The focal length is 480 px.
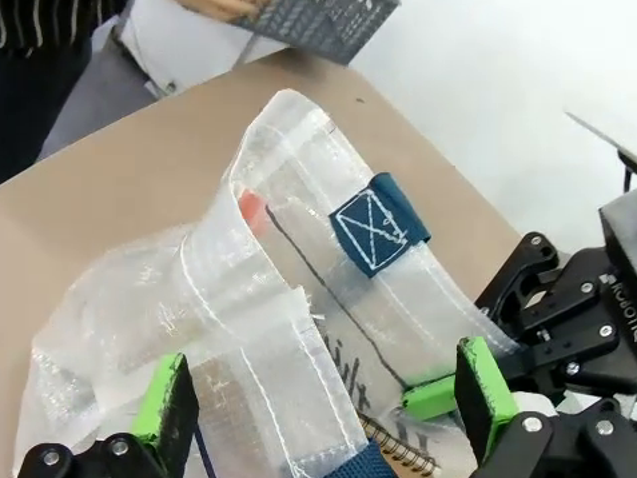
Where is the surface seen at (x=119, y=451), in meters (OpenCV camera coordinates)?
(-0.045, 0.047, 0.094)

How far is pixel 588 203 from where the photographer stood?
1.326 m

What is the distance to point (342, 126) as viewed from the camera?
27.13 inches

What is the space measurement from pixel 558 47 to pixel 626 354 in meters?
1.232

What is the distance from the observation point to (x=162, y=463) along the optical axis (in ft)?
0.342

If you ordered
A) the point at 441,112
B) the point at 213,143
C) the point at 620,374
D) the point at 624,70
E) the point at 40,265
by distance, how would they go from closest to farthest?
1. the point at 620,374
2. the point at 40,265
3. the point at 213,143
4. the point at 624,70
5. the point at 441,112

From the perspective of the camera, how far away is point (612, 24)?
40.04 inches

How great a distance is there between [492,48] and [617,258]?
1.229 meters

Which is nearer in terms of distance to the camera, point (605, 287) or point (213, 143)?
point (605, 287)

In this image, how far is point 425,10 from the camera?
4.121ft

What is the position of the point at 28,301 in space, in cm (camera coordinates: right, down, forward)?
(-22.7, 4.7, 32.8)

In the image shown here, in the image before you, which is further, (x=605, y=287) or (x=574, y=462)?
(x=605, y=287)

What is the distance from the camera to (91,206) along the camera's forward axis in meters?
0.404

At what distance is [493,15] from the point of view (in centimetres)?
117.1

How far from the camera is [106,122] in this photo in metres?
1.647

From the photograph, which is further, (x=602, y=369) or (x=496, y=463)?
(x=602, y=369)

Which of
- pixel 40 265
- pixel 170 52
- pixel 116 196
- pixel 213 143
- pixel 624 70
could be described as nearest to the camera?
pixel 40 265

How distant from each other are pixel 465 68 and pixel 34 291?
1.279m

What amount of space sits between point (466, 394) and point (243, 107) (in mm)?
524

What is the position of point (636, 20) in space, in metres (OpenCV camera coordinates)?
(0.818, -0.580, 0.976)

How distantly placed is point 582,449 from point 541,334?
0.115 m

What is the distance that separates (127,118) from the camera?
0.481 m

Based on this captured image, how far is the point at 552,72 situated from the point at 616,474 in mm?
1350
